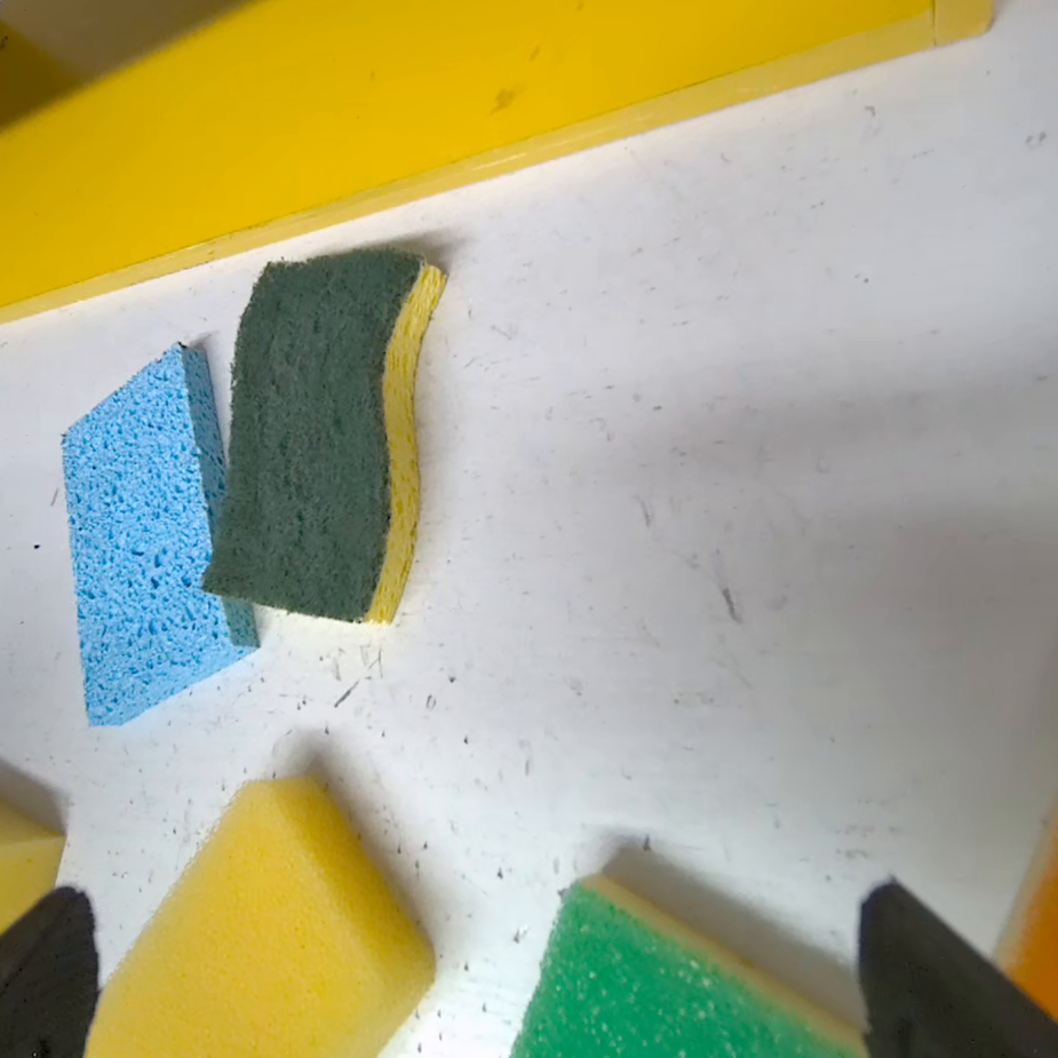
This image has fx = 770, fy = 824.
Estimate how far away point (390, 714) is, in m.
0.235
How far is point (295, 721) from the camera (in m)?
0.253
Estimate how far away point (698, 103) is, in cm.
21.9
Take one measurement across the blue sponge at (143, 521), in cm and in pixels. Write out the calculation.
Real span ≈ 12.0 cm
Edges: (120, 390), (175, 694)
Span in the image = sqrt((175 - 120)^2 + (694 - 390)^2) = 309 px
